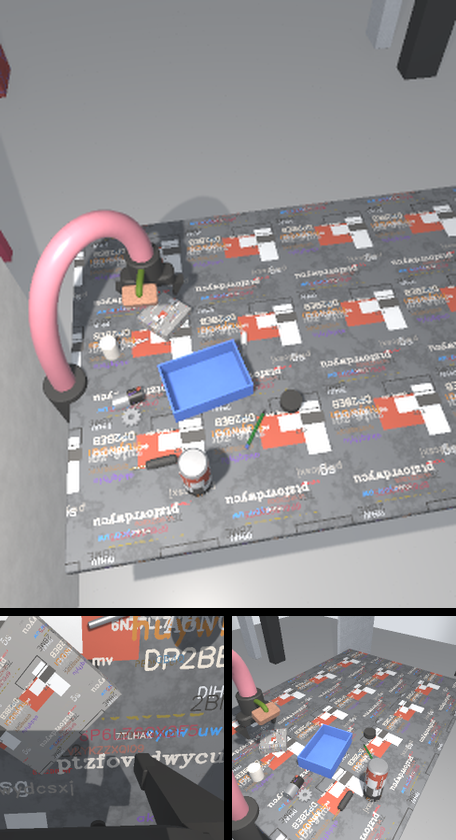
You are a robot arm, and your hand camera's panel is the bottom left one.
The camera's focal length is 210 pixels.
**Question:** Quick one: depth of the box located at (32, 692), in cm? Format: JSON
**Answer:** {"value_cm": 13.6}

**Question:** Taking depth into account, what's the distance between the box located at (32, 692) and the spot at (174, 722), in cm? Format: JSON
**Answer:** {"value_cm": 12.5}

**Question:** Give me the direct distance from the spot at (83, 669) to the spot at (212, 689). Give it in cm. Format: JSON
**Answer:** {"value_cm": 11.3}

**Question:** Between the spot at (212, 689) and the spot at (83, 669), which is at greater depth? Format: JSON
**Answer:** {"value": "spot at (212, 689)"}

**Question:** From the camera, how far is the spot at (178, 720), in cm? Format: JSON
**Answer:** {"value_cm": 19.7}

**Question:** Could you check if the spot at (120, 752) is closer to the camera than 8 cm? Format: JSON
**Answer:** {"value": false}

